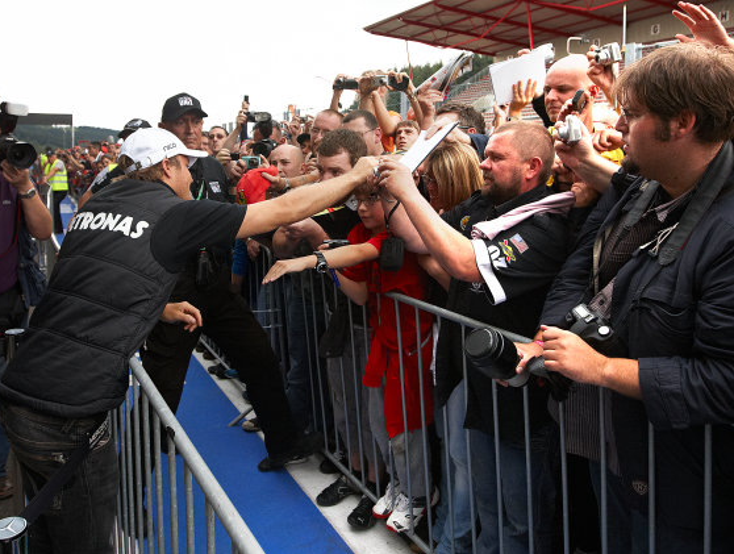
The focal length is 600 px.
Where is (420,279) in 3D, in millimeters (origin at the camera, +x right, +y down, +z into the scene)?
(269, 13, 3021)

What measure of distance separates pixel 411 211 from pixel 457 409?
0.97m

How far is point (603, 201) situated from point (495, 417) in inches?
35.5

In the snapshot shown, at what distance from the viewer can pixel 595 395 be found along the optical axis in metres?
2.00

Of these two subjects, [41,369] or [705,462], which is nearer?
[705,462]

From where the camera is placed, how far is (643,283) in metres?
1.65

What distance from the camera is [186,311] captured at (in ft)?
10.5

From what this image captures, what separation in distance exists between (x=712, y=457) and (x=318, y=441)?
2803mm

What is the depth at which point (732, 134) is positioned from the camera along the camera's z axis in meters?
1.61

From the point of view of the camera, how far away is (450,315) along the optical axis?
8.09 feet

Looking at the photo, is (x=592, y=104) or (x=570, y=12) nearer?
(x=592, y=104)

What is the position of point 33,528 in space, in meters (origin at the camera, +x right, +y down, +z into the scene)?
(-1.36, 1.02, 2.41)

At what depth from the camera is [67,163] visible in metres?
26.2

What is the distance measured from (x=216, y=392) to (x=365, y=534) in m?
2.43

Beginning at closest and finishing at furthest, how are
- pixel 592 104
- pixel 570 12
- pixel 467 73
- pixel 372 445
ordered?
pixel 592 104 < pixel 372 445 < pixel 570 12 < pixel 467 73

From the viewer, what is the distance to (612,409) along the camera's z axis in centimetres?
182

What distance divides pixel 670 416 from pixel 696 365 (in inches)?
5.8

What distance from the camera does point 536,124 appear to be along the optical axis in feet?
8.16

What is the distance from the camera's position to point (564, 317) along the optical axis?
78.0 inches

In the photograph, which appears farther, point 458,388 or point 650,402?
point 458,388

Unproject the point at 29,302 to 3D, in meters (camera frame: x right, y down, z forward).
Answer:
(-2.20, 0.16, 3.85)

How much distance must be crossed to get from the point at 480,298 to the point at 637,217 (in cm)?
74

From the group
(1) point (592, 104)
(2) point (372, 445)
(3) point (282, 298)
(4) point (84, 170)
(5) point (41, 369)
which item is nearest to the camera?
(5) point (41, 369)
